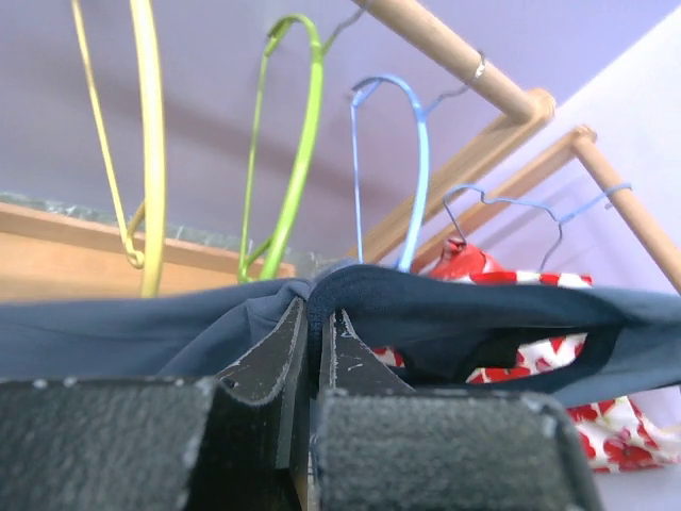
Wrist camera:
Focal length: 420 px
Distance of the point at column 267, row 40 from the lens (metres)? Return JSON. Answer: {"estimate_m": 0.550}
I want to know how far the point at column 97, row 26 is from the camera. Answer in metres. Return JSON. Answer: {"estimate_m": 0.487}
please estimate depth for the point at column 352, row 118
Answer in metres. Return JSON. Answer: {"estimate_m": 0.682}
How far off is the point at column 353, row 297 from whoever took this picture (metres)? Return JSON. Answer: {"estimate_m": 0.149}
Depth reading at the point at column 170, row 252 (metres)? Return JSON. Answer: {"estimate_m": 0.711}
